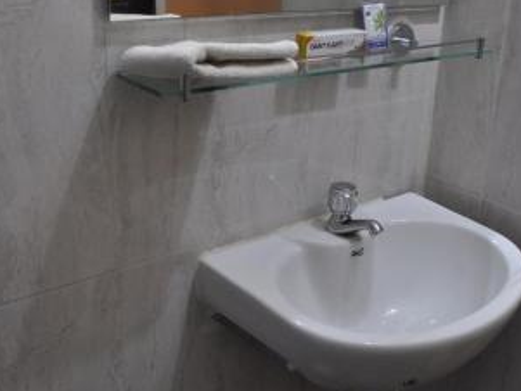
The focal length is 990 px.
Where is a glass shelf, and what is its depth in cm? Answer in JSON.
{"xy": [315, 66], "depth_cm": 138.1}
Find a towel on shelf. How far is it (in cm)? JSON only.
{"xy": [212, 59], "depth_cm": 122.9}
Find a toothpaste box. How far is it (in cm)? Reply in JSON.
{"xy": [329, 42], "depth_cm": 142.0}
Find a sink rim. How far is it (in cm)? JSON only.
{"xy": [379, 339], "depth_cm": 124.8}
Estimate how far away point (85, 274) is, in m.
1.301
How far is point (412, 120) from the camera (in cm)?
167.8
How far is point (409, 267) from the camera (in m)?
1.606
